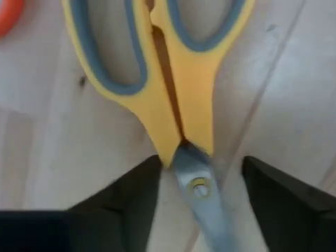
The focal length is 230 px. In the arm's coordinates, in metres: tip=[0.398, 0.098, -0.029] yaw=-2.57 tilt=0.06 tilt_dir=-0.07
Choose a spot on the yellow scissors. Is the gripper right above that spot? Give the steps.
Yellow scissors: pixel (161, 78)
Spot straight below the gripper: (203, 165)
Offset right in the image ≈ -0.017 m
Offset up in the image ≈ 0.043 m
Image right, in the arm's axes = (cos(yaw), sin(yaw)) = (cos(-2.57), sin(-2.57)) = (-0.841, -0.541)
Image up, in the arm's axes = (-sin(yaw), cos(yaw)) = (0.541, -0.841)
Move = offset right × image right + offset up × image up = -0.017 × (-0.841, -0.541) + 0.043 × (0.541, -0.841) = (0.038, -0.027) m
Target = tip + move = (0.398, 0.098) + (0.038, -0.027) = (0.436, 0.071) m
Distance to move = √(0.038² + (-0.027)²) = 0.047 m
Lined up (within 0.02 m)? 0.047 ≥ 0.02, so no
